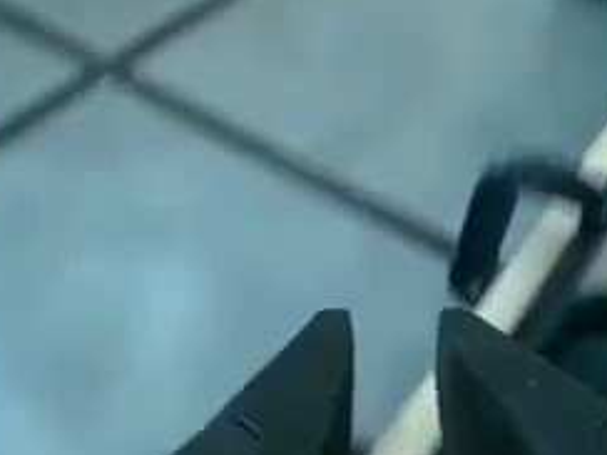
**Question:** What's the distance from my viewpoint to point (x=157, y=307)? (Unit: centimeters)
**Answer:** 156.9 centimeters

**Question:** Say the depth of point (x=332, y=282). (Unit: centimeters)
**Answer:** 162.2 centimeters

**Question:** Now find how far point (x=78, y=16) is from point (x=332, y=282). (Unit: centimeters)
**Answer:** 117.9 centimeters

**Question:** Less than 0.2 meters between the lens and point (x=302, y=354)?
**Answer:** Yep

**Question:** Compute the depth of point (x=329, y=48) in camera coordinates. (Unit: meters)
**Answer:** 2.214 meters

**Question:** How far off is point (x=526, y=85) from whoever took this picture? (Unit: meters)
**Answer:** 2.128 meters

